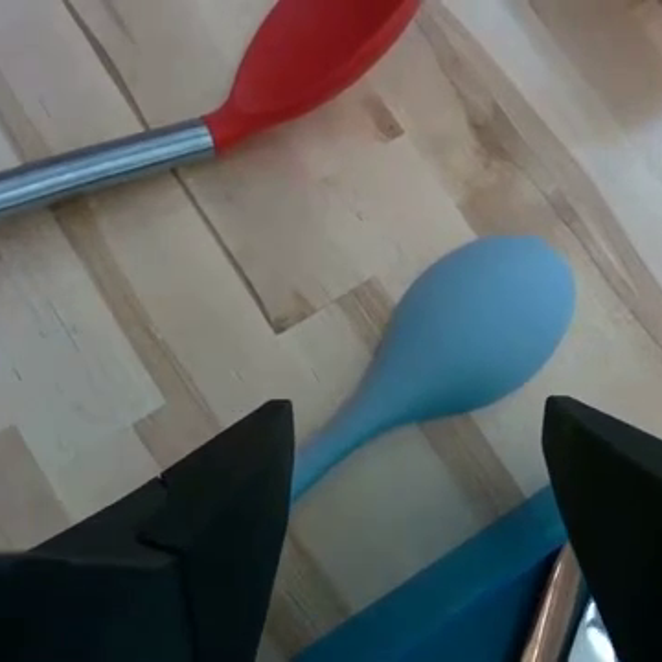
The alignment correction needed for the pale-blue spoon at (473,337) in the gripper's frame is 0.025 m right and 0.023 m down.
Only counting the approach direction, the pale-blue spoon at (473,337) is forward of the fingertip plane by 0.106 m.
